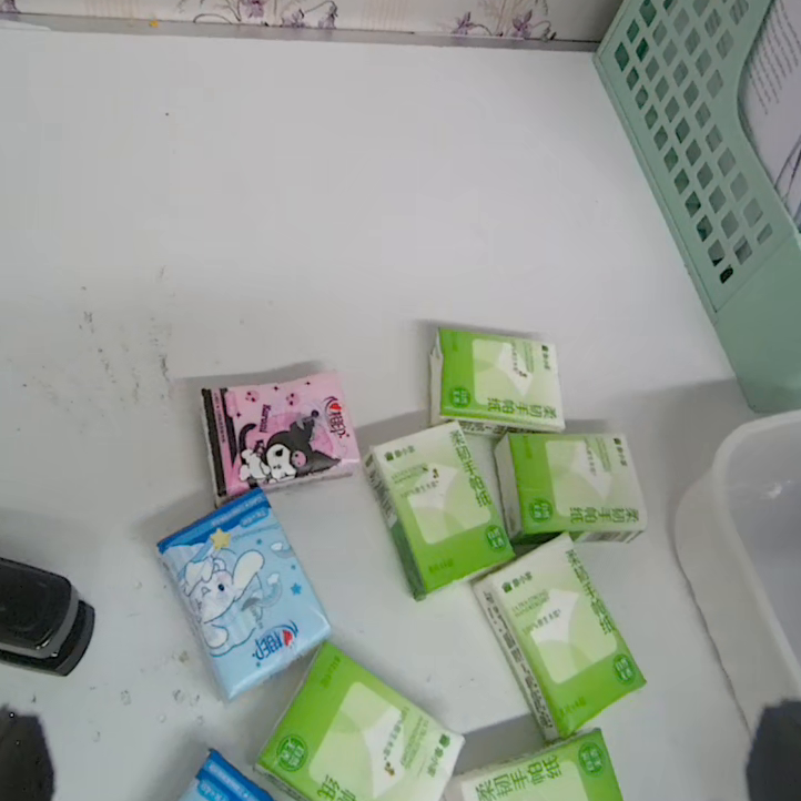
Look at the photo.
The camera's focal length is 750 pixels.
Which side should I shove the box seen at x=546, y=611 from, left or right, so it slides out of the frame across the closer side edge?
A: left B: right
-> A: left
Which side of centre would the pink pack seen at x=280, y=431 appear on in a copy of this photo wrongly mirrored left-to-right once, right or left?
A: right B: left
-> A: right
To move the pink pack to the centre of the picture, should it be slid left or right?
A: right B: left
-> A: right
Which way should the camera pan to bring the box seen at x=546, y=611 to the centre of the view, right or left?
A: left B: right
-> B: right
